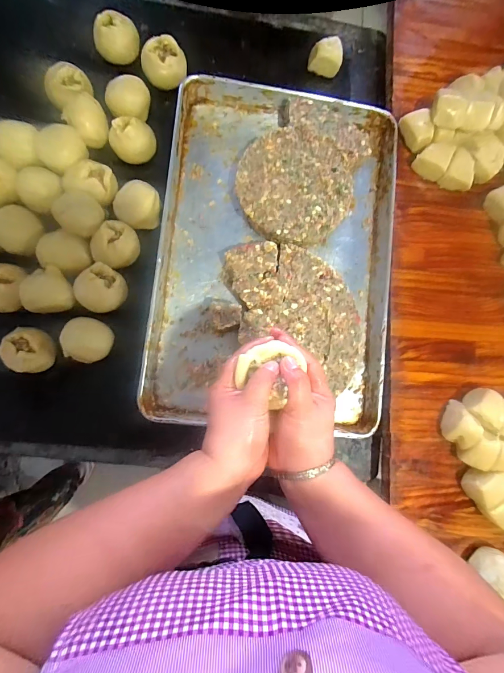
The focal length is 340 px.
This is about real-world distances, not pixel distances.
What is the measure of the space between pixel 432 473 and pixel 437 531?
94mm

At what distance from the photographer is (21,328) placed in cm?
52.7

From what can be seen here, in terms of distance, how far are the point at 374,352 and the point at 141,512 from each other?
1.496 ft

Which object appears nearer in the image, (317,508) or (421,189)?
(317,508)

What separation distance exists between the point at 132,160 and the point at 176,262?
0.200m

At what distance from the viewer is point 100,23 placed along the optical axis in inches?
23.13

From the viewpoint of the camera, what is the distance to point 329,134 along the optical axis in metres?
0.599

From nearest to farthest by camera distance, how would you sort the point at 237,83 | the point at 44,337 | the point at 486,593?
the point at 486,593 → the point at 44,337 → the point at 237,83

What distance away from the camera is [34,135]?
0.556 m

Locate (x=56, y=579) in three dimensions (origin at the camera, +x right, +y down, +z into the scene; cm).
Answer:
(-14.3, 17.7, 24.5)

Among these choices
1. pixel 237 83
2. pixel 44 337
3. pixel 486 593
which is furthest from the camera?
pixel 237 83

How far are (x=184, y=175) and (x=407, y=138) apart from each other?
1.371 ft

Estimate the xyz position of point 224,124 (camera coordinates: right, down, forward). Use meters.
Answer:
(-0.052, -0.401, 0.636)

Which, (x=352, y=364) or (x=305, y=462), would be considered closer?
(x=305, y=462)

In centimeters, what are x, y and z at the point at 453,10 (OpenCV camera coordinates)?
(40.6, -65.8, 67.7)

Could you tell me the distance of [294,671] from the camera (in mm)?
162

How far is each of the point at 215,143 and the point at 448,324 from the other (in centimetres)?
54.4

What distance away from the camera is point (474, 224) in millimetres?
642

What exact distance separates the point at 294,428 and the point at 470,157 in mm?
605

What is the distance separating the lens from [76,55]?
0.652 m

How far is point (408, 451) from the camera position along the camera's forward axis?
1.875 ft

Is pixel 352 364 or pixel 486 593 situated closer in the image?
pixel 486 593

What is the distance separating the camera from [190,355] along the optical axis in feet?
1.924
